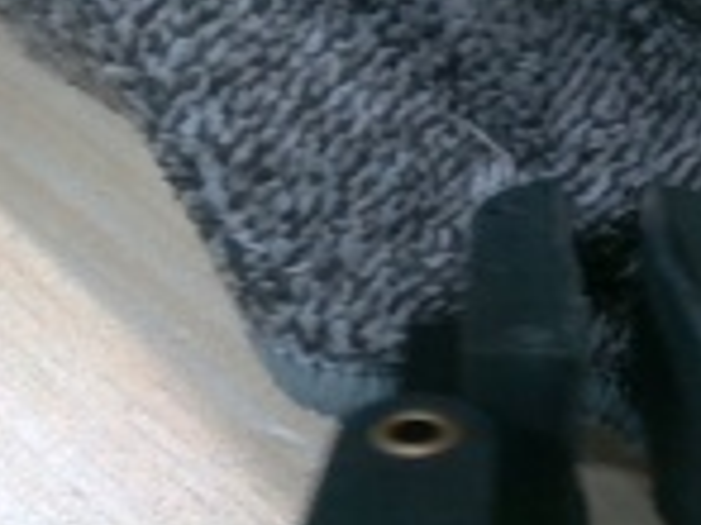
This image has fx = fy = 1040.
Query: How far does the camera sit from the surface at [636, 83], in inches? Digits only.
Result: 4
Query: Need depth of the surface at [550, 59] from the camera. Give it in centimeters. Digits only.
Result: 9
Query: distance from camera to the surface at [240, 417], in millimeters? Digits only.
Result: 121
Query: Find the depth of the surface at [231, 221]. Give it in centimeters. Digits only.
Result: 9
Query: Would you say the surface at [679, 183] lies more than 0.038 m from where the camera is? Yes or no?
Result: yes
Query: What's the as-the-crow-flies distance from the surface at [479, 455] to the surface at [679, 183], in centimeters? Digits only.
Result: 4
